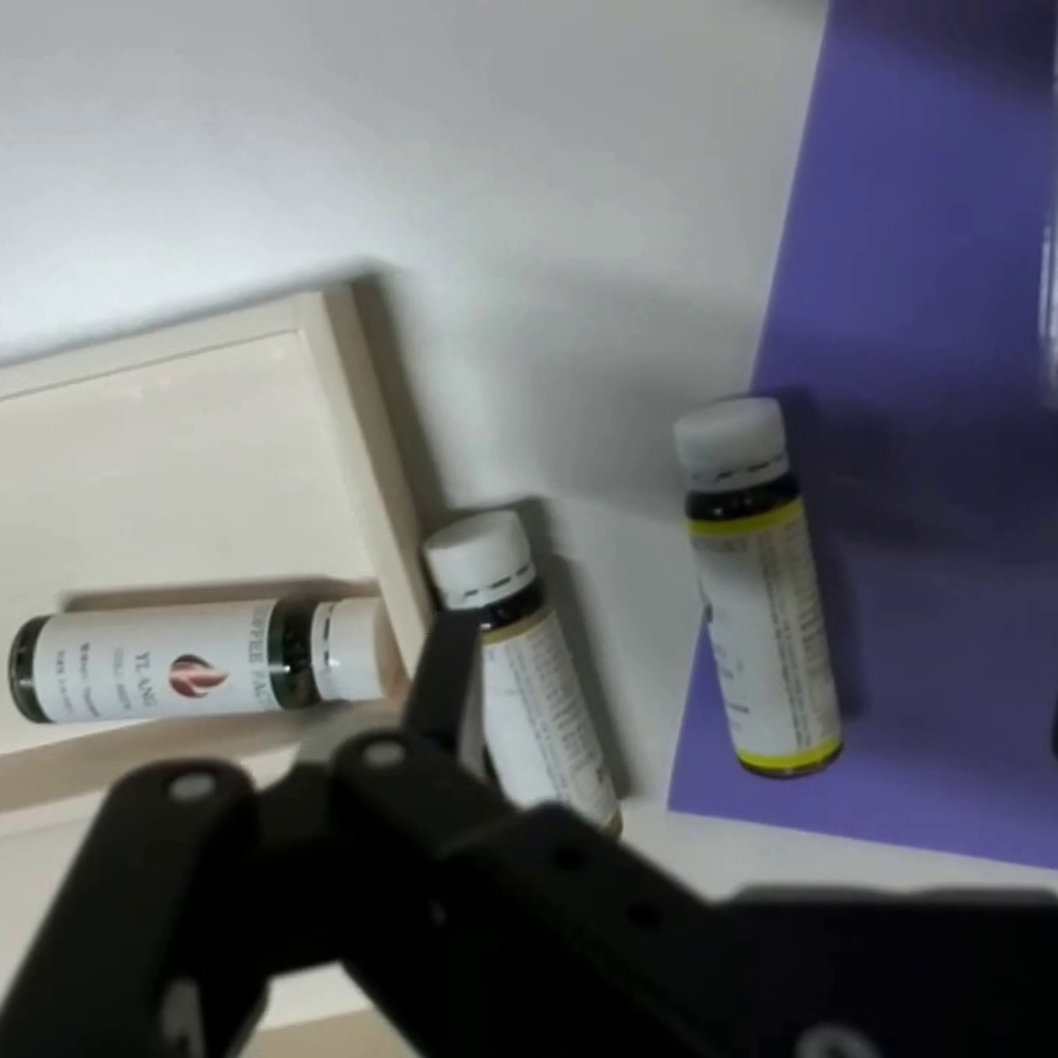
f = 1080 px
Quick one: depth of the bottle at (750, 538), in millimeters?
It's 214 millimeters away.
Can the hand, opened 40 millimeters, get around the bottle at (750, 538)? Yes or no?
yes
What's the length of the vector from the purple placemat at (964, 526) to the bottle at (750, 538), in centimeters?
Looks like 5.5 centimeters.
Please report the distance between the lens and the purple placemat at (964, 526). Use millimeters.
Close to 235 millimeters.
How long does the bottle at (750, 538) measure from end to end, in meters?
About 0.080 meters, I think.
